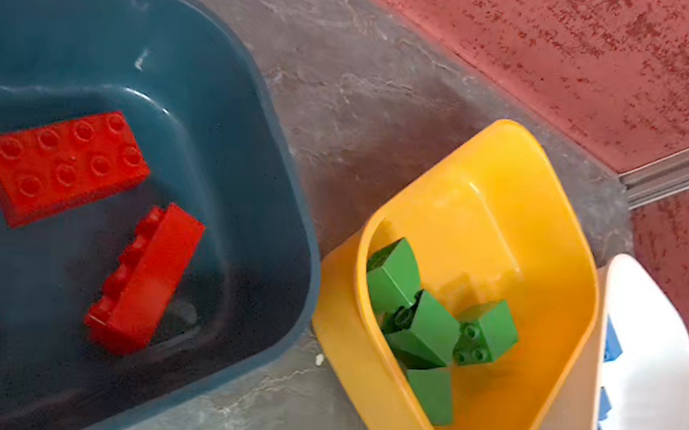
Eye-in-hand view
<question>how far is the spot at (510, 345) from the spot at (443, 339) in real life
Options: 3 in | 4 in</question>
<answer>3 in</answer>
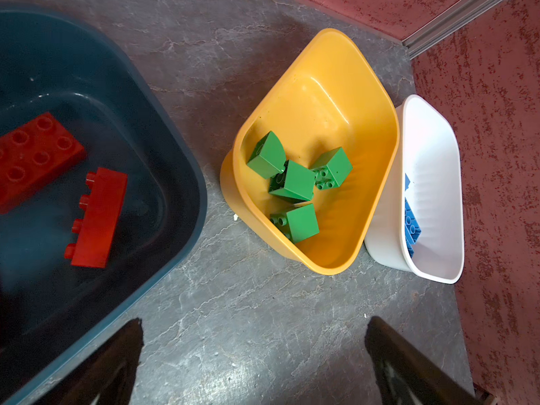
<question>how far is the spot at (99, 26) from the spot at (47, 369) in real life
Options: 21 in | 10 in | 4 in</question>
<answer>10 in</answer>
